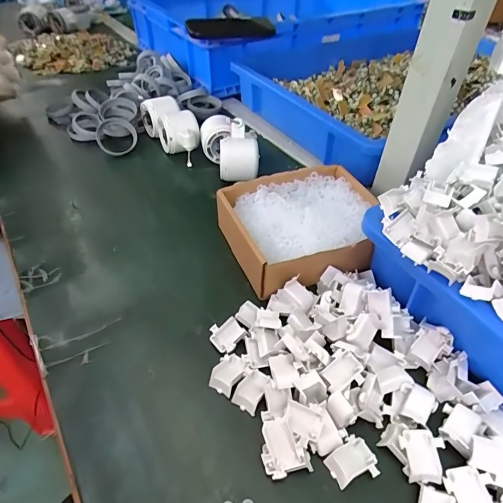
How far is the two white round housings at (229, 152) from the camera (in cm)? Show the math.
Endpoints: (226, 116), (226, 181)
Actual size ≈ 9.4 cm
Size in pixels = 181 - 116 = 65 px
Focal length ≈ 370 px
Depth = focal length · actual size / size in pixels = 370 · 9.4 / 65 = 53.5 cm
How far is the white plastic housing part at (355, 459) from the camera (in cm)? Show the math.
Endpoints: (350, 436), (375, 477)
Actual size ≈ 3.4 cm
Size in pixels = √((375 - 350)² + (477 - 436)²) = 48 px
Depth = focal length · actual size / size in pixels = 370 · 3.4 / 48 = 26.2 cm
